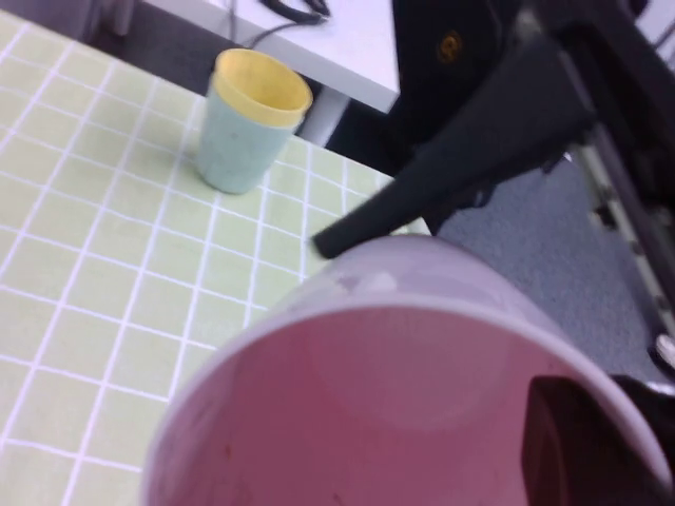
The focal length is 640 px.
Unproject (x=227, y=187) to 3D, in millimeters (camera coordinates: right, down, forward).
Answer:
(-89, -57, 513)

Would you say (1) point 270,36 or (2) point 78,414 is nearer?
(2) point 78,414

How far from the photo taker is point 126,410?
347 millimetres

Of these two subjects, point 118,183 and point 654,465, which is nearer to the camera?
point 654,465

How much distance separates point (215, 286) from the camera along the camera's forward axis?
436 millimetres

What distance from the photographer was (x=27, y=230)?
16.12 inches

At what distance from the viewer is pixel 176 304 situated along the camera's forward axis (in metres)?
0.411

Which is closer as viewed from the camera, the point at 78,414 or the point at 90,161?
the point at 78,414

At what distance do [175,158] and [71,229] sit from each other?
0.123 m

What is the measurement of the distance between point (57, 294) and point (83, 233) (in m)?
0.058

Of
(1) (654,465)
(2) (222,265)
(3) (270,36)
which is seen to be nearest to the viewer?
(1) (654,465)

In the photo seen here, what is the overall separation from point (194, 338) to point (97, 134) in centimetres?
20.7

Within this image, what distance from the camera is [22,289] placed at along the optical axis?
14.69 inches

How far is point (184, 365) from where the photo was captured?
0.382 meters

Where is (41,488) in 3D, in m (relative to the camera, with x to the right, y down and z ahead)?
(-0.138, 0.107, 0.302)

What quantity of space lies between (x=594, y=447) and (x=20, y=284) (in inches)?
14.25

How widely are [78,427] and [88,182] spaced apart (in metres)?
0.198

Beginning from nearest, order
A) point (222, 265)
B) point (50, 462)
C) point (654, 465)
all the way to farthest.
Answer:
point (654, 465) < point (50, 462) < point (222, 265)

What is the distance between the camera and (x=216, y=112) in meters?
0.484

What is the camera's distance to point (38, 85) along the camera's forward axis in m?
0.518

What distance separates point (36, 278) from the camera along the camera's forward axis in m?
0.382

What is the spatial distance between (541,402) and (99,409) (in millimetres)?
290

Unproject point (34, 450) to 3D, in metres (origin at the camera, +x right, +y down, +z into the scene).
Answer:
(-0.147, 0.093, 0.313)
